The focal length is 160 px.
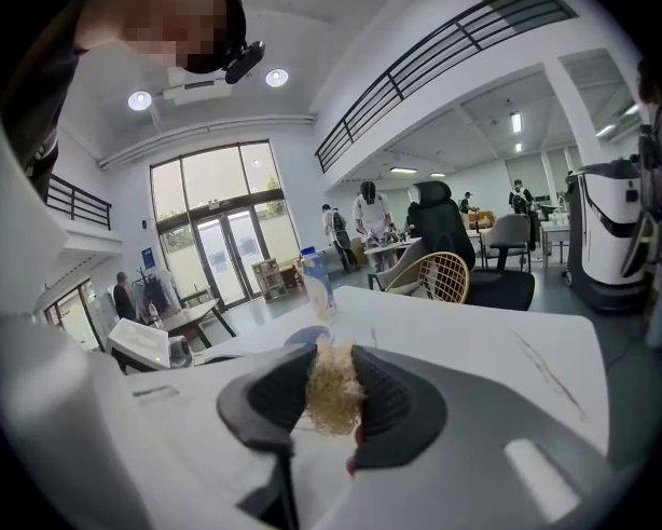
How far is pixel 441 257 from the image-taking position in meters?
0.72

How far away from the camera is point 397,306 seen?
0.38m

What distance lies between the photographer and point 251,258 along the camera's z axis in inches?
156.10

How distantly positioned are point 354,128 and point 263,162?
8.530 ft

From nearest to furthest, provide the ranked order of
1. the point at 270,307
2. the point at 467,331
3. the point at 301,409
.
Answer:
the point at 301,409 → the point at 467,331 → the point at 270,307

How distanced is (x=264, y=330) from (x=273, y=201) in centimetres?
439.1

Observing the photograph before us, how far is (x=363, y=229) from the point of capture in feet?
6.91

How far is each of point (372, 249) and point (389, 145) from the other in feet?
7.19

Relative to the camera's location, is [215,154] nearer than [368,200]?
No

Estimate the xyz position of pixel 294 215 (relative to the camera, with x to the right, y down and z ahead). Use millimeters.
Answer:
(-955, -1307, 4145)

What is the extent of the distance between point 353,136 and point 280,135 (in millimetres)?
2252

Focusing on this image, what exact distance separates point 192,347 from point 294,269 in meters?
2.77

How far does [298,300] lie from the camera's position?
3.08 meters

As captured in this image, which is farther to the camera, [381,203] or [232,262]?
[232,262]

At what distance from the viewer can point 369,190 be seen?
179.8 cm

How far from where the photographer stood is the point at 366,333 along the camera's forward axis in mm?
314

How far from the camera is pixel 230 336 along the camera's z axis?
2181 mm

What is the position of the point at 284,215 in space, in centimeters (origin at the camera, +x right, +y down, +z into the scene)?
(-128.8, -135.9, 427.8)

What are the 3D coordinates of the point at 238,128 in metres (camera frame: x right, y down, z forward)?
(-2.575, -3.755, 3.395)

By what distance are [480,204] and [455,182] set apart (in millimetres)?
1073

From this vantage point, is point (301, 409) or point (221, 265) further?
point (221, 265)

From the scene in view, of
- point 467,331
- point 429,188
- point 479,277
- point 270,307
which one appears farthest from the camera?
point 270,307

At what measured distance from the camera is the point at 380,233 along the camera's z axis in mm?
2018
